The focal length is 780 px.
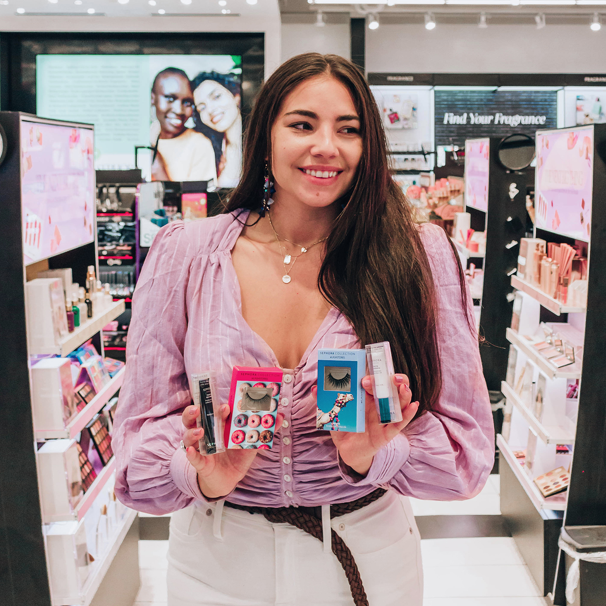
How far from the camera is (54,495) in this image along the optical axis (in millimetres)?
2386

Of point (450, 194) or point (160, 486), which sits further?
point (450, 194)

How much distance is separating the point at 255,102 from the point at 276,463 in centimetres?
63

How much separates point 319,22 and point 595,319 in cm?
761

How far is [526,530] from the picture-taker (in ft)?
11.6

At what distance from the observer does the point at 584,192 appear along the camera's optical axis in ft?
9.81

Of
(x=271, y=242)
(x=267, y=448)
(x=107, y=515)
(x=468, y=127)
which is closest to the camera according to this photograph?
(x=267, y=448)

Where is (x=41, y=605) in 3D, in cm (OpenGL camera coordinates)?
(-78, -91, -239)

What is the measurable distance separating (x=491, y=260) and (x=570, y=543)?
2.64 metres

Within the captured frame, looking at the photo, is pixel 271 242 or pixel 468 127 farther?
pixel 468 127

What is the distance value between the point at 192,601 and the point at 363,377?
0.52 meters

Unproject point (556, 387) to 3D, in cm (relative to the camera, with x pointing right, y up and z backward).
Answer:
(110, -37, -331)

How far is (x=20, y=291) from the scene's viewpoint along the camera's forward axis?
7.35 ft

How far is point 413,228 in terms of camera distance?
54.7 inches

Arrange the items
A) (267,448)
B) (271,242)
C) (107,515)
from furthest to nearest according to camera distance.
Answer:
(107,515) > (271,242) > (267,448)

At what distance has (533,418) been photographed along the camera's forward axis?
338 centimetres

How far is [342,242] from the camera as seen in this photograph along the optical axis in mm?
1374

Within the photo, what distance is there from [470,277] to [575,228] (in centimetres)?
221

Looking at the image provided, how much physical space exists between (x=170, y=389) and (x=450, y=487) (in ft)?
1.66

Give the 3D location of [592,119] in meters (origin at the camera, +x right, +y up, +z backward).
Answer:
(3.84, 2.43, -10.07)

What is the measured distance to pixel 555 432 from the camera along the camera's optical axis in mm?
3186

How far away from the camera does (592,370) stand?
292 centimetres
